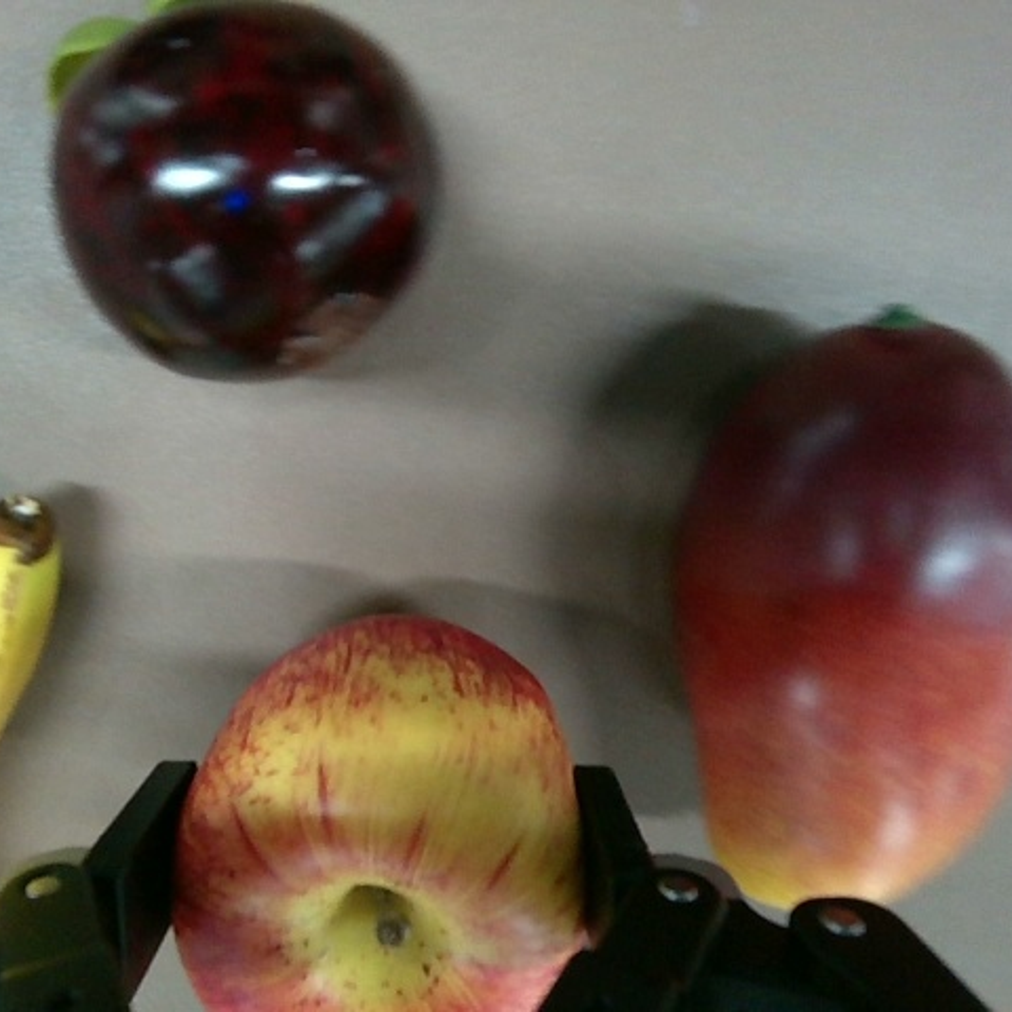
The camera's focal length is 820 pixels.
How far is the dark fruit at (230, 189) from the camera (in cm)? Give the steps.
Actual size ≈ 5.8 cm
Edges: (53, 189), (437, 189)
Apparent size = 437 - 53 = 384 px
Depth = focal length × actual size / apparent size = 820 × 5.8 / 384 = 12.4 cm
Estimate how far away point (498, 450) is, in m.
0.179
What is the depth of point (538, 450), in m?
0.179
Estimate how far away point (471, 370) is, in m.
0.174
